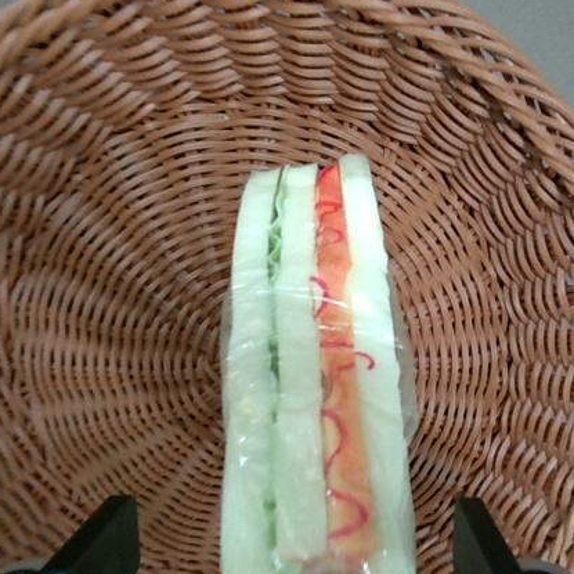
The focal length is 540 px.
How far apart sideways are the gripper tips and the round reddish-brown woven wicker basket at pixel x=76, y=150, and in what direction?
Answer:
Left 9.2cm
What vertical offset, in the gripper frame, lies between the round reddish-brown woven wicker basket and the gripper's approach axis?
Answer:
Up 11.6cm
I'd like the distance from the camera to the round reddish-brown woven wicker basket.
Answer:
21.2cm
